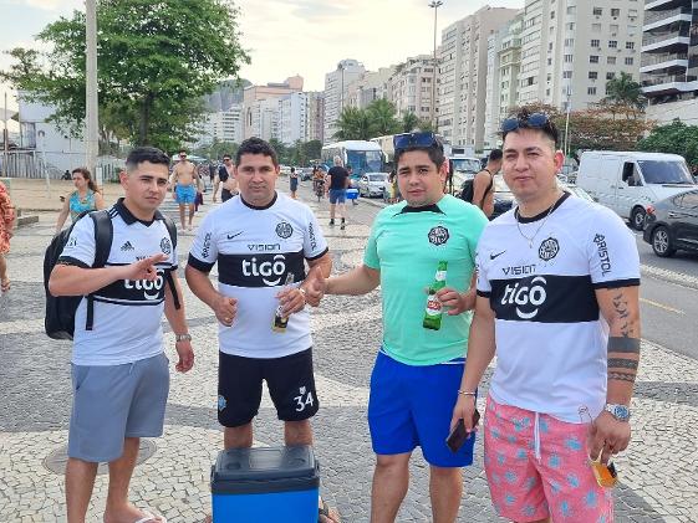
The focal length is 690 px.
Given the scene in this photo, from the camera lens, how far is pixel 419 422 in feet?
10.1

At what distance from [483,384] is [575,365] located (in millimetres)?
3494

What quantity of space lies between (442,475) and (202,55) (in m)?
36.8

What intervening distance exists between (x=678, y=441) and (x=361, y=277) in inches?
103

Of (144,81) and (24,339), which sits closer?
(24,339)

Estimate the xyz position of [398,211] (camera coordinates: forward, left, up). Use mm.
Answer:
(3311, -240, 239)

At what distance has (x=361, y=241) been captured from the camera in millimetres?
15790

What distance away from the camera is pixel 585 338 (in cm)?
244

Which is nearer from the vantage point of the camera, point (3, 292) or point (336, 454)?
point (336, 454)

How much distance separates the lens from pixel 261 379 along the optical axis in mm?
3593

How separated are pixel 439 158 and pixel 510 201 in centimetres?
1626

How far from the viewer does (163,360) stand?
11.4 ft

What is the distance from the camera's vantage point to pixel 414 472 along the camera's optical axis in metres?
4.17

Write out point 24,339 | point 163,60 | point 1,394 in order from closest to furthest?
point 1,394, point 24,339, point 163,60

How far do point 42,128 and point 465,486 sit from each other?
2165 inches

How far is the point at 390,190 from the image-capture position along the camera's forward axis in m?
27.6

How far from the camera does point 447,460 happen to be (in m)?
3.05

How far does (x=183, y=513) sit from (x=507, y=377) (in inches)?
78.8

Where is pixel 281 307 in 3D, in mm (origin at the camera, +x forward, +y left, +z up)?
(3426, 330, -227)

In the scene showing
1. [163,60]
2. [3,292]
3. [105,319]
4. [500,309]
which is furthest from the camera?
[163,60]

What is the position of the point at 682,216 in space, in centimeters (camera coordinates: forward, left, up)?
(1390, -682, 92)

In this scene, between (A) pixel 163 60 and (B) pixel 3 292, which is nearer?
(B) pixel 3 292

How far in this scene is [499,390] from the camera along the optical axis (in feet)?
8.70
